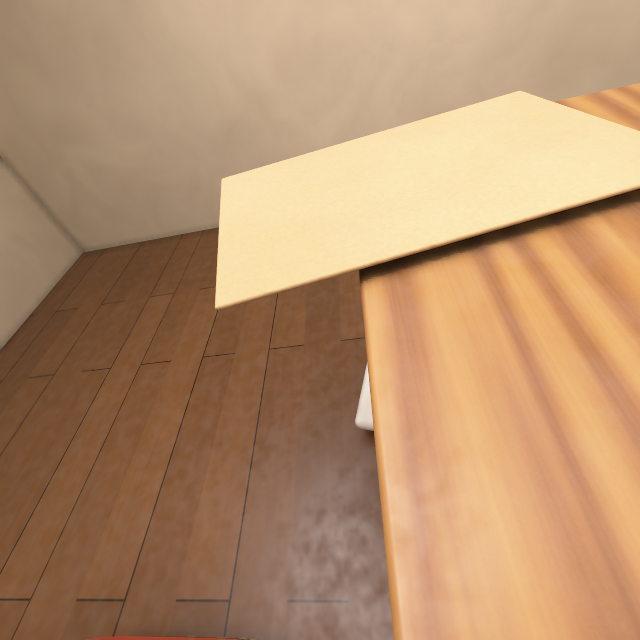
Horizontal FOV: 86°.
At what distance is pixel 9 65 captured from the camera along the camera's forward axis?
1522mm

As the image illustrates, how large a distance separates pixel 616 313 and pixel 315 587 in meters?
0.850

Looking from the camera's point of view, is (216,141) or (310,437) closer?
(310,437)

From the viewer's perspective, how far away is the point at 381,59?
4.859 feet

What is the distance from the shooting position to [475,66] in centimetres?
149.3

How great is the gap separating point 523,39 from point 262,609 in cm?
218.1

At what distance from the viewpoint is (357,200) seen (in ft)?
1.339

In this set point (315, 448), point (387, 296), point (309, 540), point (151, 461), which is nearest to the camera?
point (387, 296)

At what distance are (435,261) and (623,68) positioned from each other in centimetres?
197.7

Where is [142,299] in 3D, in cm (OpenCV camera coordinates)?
(-90.7, -10.5, 173.6)

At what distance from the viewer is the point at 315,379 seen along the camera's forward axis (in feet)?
3.864

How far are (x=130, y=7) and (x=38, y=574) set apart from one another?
201.0 cm

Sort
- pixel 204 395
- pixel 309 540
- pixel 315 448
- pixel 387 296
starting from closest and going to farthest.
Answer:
pixel 387 296
pixel 309 540
pixel 315 448
pixel 204 395

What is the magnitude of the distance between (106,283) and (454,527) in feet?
7.158

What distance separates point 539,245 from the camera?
0.316 m

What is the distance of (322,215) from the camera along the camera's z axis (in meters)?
0.401

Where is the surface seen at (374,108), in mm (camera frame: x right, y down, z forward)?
(259, -1006, 1617)

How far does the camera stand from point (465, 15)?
1.373 meters

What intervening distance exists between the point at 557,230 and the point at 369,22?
1.559 m

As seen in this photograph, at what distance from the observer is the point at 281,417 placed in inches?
43.45

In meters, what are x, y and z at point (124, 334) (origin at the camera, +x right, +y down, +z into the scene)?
(-0.903, 0.067, 1.570)

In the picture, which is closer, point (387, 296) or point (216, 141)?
point (387, 296)
